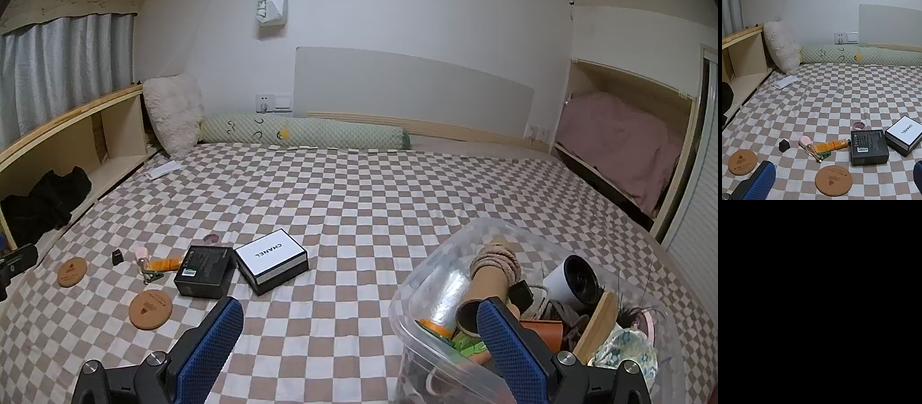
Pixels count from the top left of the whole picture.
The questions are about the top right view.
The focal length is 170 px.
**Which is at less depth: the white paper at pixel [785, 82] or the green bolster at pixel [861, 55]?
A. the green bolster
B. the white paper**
B. the white paper

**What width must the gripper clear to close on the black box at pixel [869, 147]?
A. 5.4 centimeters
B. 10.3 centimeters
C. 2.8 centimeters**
B. 10.3 centimeters

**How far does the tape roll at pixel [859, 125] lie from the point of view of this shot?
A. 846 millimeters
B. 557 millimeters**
B. 557 millimeters

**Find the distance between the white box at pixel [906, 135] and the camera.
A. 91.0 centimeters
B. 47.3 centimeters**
B. 47.3 centimeters

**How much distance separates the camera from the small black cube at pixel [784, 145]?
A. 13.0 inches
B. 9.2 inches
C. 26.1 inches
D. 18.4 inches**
D. 18.4 inches

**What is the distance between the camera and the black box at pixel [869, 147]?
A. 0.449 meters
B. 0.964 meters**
A. 0.449 meters

